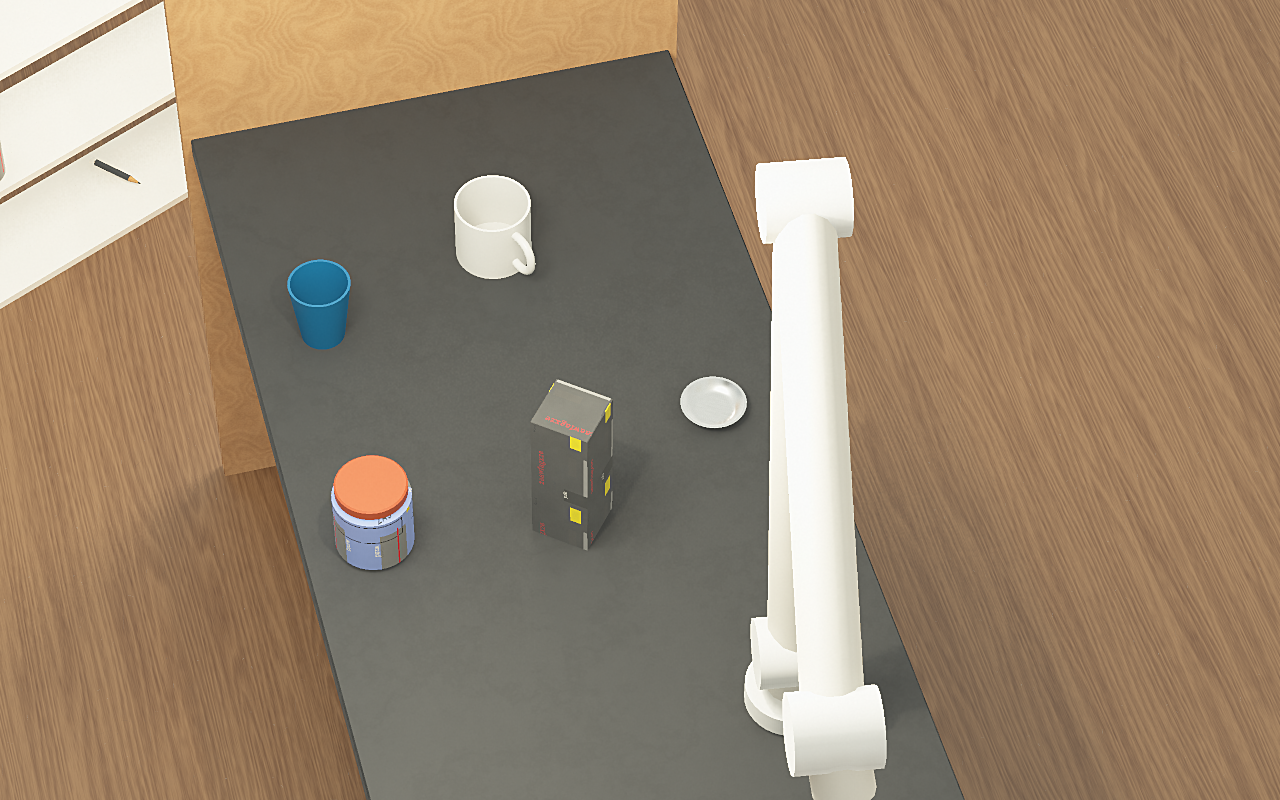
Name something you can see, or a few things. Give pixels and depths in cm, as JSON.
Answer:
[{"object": "cup", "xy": [320, 302], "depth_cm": 419.5}, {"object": "jar", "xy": [372, 513], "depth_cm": 389.8}]

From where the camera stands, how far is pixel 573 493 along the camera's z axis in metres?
3.930

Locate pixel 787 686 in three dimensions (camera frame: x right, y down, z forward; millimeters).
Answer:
(157, 306, 3792)

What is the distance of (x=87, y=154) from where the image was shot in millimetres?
5278

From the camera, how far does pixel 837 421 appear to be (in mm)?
3335

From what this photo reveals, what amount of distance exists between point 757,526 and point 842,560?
0.735 meters

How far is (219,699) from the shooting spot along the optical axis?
15.341 feet

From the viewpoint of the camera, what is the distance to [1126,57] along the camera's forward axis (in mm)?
5449

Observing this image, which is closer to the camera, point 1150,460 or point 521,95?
point 521,95

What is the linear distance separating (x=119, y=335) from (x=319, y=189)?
82.3cm

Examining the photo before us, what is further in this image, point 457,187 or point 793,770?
point 457,187

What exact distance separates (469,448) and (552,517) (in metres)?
0.166

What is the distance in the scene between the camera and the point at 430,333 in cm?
420.1

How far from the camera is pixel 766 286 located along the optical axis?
514.4 cm

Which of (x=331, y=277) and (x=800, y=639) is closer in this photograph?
(x=800, y=639)

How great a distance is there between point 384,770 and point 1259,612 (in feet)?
4.856

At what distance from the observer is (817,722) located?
127.13 inches

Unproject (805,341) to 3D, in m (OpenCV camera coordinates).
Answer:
(0.156, -0.055, 3.355)
